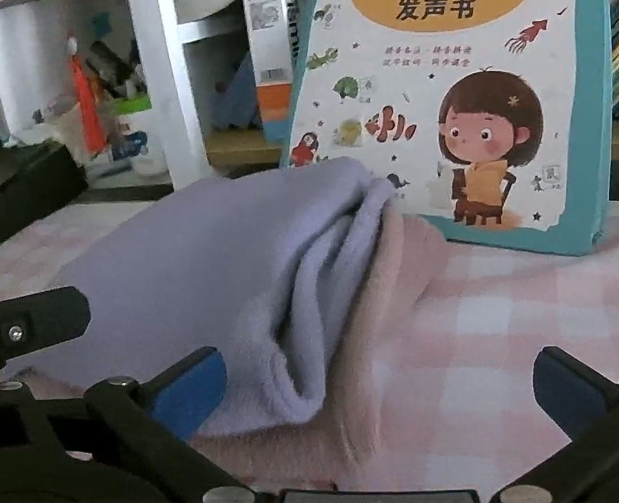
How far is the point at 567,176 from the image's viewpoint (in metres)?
0.28

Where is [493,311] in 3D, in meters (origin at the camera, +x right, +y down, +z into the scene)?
(0.094, 0.032, 0.246)

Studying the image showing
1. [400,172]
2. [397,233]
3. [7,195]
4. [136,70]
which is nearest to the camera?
[397,233]

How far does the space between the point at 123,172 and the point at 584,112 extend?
0.54 m

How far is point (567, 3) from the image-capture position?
0.898ft

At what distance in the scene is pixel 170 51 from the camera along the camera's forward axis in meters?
0.42

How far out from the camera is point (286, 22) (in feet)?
1.31

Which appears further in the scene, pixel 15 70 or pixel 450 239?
pixel 15 70

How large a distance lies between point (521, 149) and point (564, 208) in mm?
46

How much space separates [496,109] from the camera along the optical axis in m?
0.30

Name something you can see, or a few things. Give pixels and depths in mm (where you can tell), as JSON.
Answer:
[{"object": "pink garment", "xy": [394, 282]}, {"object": "lavender garment", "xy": [231, 269], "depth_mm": 223}, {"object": "book", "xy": [461, 72], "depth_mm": 313}]

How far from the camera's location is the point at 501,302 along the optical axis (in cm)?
25.0

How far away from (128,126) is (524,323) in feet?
1.62

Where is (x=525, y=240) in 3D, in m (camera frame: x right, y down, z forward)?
(0.131, -0.006, 0.289)

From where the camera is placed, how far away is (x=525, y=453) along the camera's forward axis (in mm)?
166

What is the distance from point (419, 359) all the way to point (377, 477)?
68mm

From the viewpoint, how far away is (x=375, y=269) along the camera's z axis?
213 millimetres

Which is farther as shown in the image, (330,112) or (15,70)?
(15,70)
